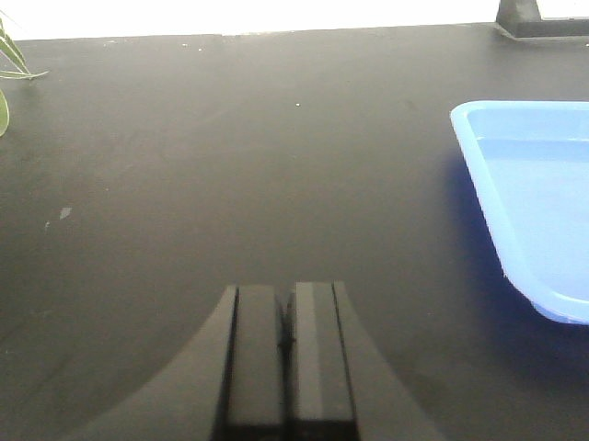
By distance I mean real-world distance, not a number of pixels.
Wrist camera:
spatial distance point (280, 118) to point (519, 257): 29.4 cm
point (280, 118) depth from viewpoint: 48.9 cm
point (359, 251) to point (21, 310) straight line: 21.9 cm
